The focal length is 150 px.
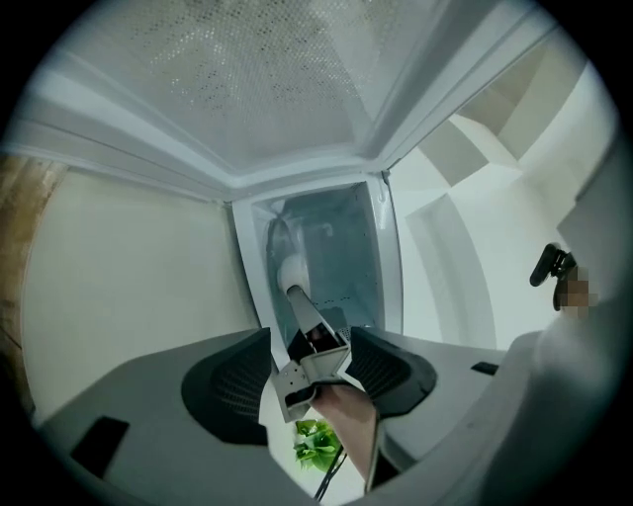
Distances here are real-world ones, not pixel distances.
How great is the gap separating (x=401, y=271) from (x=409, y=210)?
49.1 cm

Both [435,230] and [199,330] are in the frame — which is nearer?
[199,330]

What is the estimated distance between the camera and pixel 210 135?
3.04 inches

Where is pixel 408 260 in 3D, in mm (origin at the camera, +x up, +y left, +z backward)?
(-31, -381, -555)

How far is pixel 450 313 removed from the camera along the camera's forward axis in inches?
18.52

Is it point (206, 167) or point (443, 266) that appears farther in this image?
point (443, 266)

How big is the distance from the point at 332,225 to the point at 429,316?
0.522 m

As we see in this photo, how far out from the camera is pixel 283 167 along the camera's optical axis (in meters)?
0.145

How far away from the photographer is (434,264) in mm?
538

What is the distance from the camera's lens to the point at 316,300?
46.4cm

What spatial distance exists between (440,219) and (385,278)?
0.592 metres

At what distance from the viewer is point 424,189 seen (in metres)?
0.446

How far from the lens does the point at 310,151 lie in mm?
130

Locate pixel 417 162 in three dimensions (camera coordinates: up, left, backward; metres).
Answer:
(0.377, -0.422, -0.493)

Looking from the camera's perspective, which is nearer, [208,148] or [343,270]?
[208,148]

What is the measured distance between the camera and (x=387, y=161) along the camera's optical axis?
0.148 metres

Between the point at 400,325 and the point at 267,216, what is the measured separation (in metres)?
0.309
